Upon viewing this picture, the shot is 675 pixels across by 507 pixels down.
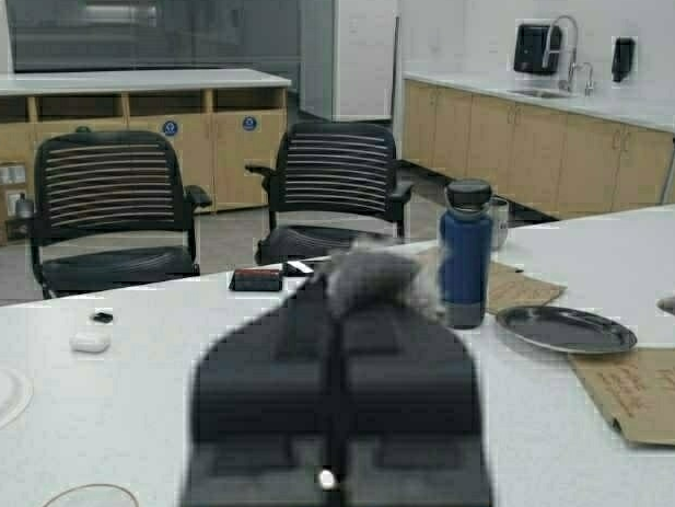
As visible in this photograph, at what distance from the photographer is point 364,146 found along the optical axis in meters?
2.267

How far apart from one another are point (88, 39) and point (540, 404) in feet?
16.392

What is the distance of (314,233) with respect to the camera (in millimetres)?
2426

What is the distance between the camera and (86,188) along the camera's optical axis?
6.975 feet

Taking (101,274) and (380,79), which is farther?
(380,79)

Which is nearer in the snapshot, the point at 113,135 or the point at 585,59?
the point at 113,135

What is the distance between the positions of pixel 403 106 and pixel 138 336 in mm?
4133

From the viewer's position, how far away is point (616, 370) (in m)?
1.001

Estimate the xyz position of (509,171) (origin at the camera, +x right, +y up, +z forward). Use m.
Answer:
(1.030, 0.494, 4.200)

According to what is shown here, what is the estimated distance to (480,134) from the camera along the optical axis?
434.1 centimetres

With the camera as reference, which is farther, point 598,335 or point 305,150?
point 305,150

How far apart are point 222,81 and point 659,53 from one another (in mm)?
2437

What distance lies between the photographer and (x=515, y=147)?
13.503 ft

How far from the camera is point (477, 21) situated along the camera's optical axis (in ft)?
15.825

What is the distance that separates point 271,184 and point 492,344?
1413 mm

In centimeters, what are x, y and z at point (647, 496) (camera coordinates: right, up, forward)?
(34.0, -26.8, 76.5)

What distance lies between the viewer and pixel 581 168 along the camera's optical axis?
3.739 meters

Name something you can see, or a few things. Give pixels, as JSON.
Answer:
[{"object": "cloth", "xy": [373, 279]}]
